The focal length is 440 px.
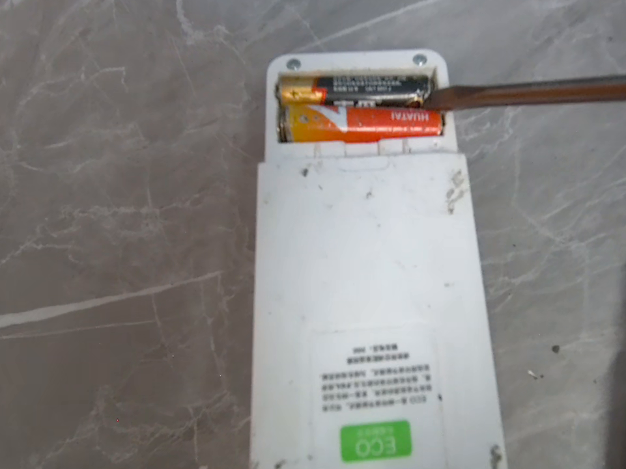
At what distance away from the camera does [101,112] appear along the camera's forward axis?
0.647 feet

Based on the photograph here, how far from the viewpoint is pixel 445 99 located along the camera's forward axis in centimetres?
12.0

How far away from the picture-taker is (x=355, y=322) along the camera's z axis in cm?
9.6

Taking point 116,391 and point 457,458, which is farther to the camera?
point 116,391

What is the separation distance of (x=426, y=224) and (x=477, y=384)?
0.120ft

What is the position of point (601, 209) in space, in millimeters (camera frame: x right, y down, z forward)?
(83, -7, 114)

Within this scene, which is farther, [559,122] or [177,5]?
[177,5]

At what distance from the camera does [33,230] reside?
0.211 metres

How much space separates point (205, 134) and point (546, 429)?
15.0 cm

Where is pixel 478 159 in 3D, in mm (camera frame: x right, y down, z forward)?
(52, -22, 130)

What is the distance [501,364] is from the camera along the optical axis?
0.406 ft

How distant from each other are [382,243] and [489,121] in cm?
5.8

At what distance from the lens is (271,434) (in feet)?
0.294

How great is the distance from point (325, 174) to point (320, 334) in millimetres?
38

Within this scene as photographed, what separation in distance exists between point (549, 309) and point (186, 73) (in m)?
0.151

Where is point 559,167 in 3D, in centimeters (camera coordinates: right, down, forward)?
(7.3, -1.9, 12.0)

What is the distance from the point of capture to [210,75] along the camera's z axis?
0.574 feet

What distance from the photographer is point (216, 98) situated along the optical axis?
0.569 ft

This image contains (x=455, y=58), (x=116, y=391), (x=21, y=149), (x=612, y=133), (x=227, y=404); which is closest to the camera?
(x=612, y=133)

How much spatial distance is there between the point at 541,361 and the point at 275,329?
0.263 ft

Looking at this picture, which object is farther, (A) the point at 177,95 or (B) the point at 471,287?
(A) the point at 177,95

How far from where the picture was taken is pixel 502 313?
0.125 m

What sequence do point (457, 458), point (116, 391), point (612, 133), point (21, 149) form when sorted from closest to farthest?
point (457, 458)
point (612, 133)
point (116, 391)
point (21, 149)
